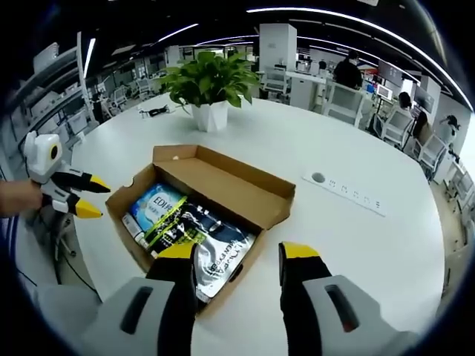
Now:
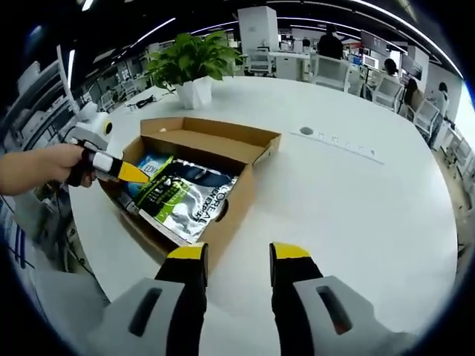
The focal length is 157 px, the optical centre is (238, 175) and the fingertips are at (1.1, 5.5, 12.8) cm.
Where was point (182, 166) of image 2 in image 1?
[196, 211]
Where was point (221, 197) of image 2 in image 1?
[235, 254]
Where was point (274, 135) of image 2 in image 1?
[290, 186]
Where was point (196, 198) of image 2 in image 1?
[210, 251]
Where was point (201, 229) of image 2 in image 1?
[215, 283]
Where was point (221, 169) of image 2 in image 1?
[236, 224]
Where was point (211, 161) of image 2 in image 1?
[226, 215]
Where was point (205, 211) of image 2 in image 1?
[219, 266]
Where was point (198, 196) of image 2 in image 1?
[212, 250]
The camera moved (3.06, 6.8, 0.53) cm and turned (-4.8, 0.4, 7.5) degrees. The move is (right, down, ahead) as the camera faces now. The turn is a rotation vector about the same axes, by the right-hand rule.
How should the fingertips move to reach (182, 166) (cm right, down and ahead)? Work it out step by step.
Same point in image 1: (196, 211)
Lens distortion: too large to triangulate
Depth ≈ 26.4 cm
Right of the camera ≈ -9.8 cm
Down from the camera ≈ -1.5 cm
Offset = (right, down, depth) − fingertips = (-9.8, -1.5, 26.4) − (1.1, 5.5, 12.8) = (-10.9, -7.0, 13.6) cm
Is that point where the fingertips would close? no
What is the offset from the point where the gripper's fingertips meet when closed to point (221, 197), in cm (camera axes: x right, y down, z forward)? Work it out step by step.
Same point in image 1: (235, 254)
Lens distortion: too large to triangulate
Depth ≈ 21.1 cm
Right of the camera = (x − centre x) × depth / focal length = (221 − 238) × 21.1 / 157 = -2.3 cm
Down from the camera = (y − centre y) × depth / focal length = (197 − 175) × 21.1 / 157 = 3.0 cm
Offset = (right, down, depth) − fingertips = (-2.3, 3.0, 21.1) − (1.1, 5.5, 12.8) = (-3.4, -2.5, 8.3) cm
Is that point where the fingertips would close? no
